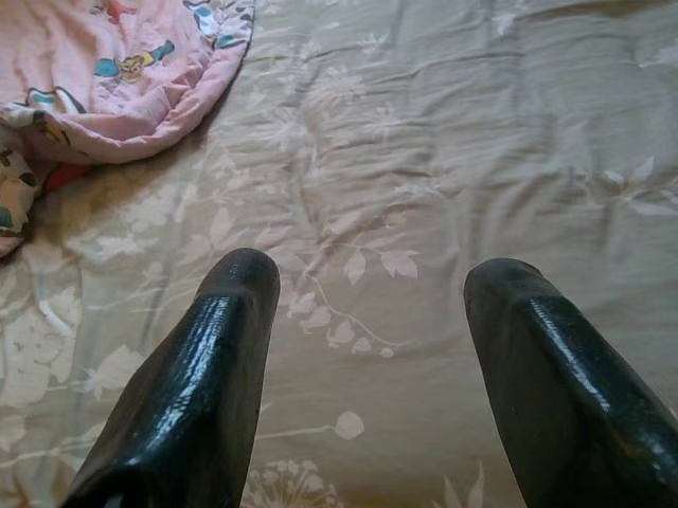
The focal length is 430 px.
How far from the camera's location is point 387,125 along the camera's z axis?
0.503 metres

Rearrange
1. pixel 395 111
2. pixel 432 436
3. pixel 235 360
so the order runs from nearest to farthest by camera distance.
1. pixel 235 360
2. pixel 432 436
3. pixel 395 111

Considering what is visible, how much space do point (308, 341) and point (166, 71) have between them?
0.476m

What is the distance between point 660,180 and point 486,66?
0.253m

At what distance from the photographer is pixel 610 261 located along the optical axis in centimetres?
35.7

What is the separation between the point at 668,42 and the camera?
51.4 centimetres

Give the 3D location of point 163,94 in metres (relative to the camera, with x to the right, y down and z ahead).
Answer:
(-0.232, -0.211, 0.557)

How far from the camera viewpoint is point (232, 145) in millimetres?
525

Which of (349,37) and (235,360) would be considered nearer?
(235,360)

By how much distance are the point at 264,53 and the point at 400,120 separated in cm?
26.8

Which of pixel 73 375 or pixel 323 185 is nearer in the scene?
pixel 73 375

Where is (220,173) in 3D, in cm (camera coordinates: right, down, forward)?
(-14.0, -9.5, 49.9)

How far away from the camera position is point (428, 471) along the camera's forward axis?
29.7 cm

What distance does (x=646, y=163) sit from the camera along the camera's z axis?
409 mm

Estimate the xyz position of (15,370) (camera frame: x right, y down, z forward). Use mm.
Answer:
(-294, 106, 383)

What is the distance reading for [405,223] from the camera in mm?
415

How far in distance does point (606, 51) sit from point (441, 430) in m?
0.511

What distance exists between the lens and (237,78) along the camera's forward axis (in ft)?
1.985

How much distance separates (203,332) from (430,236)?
0.353 m

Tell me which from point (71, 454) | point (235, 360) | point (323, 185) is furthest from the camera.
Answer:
point (323, 185)

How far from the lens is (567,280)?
353 millimetres

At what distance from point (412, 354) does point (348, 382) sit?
0.185 ft

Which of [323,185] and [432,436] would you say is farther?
[323,185]
